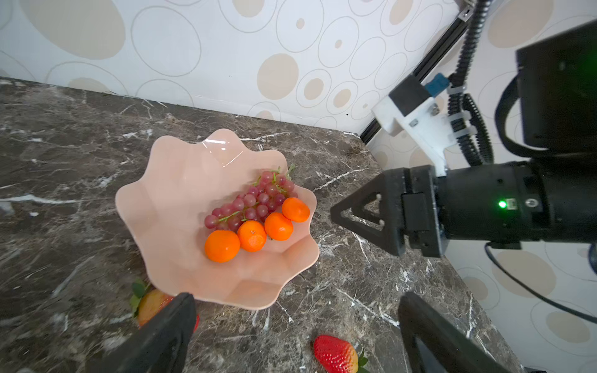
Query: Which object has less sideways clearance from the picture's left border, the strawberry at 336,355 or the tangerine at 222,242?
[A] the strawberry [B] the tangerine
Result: B
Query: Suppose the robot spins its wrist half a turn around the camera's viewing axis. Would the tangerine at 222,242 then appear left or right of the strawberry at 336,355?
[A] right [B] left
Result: A
